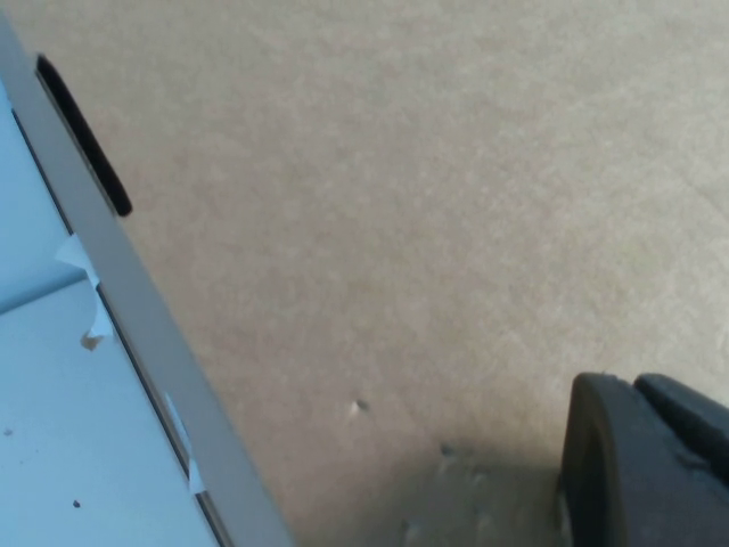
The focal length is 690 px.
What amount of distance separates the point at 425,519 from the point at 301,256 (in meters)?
0.05

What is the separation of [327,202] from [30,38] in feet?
0.27

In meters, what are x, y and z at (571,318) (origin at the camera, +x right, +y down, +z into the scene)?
(0.041, 0.007, 0.133)

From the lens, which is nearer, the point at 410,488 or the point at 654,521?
the point at 654,521

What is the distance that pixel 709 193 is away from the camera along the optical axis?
15.3cm

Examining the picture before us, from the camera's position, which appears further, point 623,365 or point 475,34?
point 475,34

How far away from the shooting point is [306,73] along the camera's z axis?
0.16 meters

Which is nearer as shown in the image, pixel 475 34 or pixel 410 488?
pixel 410 488

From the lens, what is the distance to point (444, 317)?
0.430 ft

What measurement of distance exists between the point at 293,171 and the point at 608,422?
8.2 cm

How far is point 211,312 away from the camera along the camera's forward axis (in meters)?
0.13

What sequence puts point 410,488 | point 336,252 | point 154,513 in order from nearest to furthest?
point 410,488
point 336,252
point 154,513

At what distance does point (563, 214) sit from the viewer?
147mm

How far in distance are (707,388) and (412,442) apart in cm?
5.6

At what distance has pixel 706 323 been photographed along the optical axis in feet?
0.45

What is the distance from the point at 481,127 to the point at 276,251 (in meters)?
0.06

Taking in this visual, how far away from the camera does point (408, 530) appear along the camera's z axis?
0.11 m

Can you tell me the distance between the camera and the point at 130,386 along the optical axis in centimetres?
41.5

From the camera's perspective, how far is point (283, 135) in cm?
15.2

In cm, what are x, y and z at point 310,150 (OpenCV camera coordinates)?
(-1.0, -2.9, 15.0)

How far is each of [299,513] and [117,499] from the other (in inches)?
12.13

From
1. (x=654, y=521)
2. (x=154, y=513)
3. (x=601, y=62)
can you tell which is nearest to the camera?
(x=654, y=521)

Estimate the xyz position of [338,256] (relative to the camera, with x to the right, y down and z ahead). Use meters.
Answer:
(-0.004, -0.005, 0.137)
